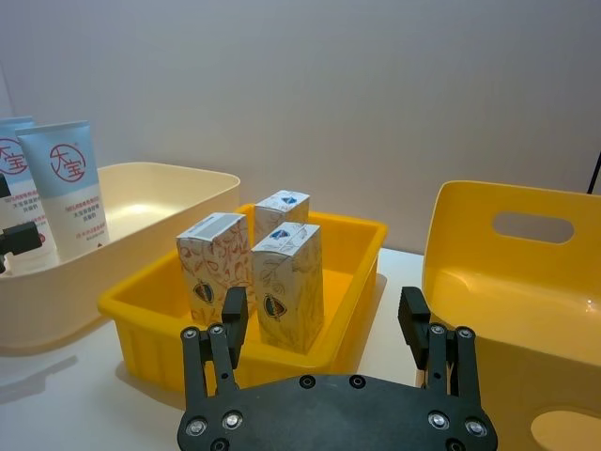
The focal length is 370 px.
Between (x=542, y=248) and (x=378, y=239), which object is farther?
(x=542, y=248)

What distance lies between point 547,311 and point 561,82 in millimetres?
241

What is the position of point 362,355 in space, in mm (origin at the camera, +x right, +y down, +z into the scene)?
(53, 116, 328)

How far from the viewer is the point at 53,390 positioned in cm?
28.0

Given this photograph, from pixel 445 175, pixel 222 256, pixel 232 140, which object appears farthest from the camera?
pixel 232 140

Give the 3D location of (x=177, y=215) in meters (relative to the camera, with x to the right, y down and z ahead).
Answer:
(-0.138, -0.011, 0.410)

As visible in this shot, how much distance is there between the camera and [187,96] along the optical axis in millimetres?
557

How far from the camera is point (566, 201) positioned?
1.262 ft

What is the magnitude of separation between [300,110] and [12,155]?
336 mm

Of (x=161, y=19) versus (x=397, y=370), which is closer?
(x=397, y=370)

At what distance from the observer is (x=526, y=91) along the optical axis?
1.299ft

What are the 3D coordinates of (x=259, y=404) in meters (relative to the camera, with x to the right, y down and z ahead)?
(-0.013, 0.055, 0.112)

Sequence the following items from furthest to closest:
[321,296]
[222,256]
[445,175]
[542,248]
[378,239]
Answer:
[445,175], [542,248], [378,239], [321,296], [222,256]

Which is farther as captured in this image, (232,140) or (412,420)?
(232,140)

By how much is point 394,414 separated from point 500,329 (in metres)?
0.310

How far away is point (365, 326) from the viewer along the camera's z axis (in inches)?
14.35

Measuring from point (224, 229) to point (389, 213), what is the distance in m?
0.271

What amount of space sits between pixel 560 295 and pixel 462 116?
0.228 metres

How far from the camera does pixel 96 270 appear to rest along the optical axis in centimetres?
33.0

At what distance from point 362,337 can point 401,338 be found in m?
0.038

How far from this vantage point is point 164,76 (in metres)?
0.560

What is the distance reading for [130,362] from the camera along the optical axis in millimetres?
287

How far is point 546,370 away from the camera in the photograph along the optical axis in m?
0.161
